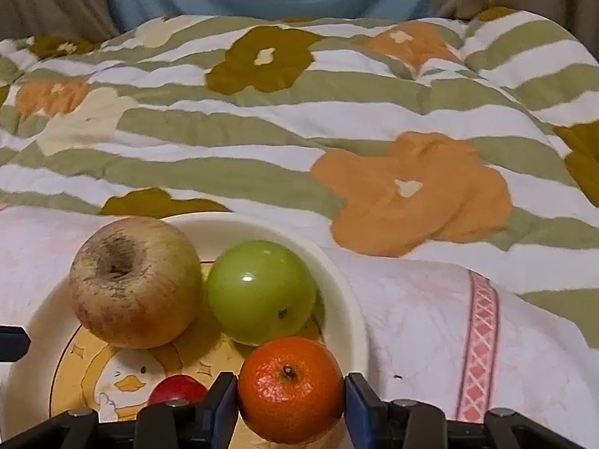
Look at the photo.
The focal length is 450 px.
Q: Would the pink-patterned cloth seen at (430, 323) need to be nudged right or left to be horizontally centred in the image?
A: left
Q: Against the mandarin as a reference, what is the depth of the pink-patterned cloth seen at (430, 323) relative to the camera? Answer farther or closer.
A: farther
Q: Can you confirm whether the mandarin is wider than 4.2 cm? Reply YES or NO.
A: NO
